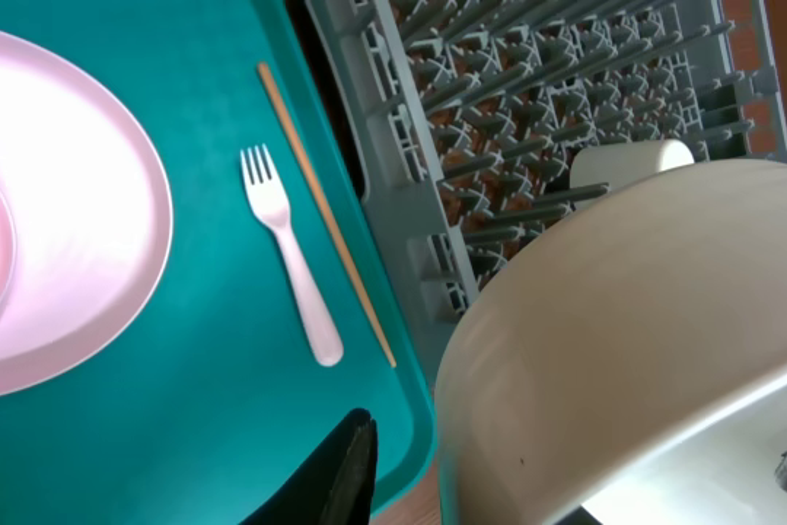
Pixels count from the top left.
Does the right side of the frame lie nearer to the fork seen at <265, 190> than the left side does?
No.
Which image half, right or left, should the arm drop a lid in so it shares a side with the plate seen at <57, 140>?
Left.
